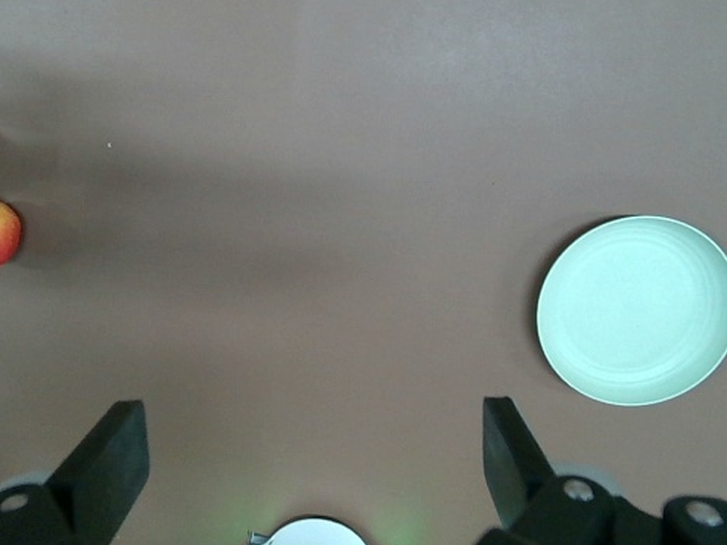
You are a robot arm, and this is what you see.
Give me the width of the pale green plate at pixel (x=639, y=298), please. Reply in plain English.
The true width of the pale green plate at pixel (x=639, y=298) is 8.8 in.
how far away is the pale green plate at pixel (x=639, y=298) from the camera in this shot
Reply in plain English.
Along the camera's viewing axis, the pale green plate at pixel (x=639, y=298) is 25.3 in out.
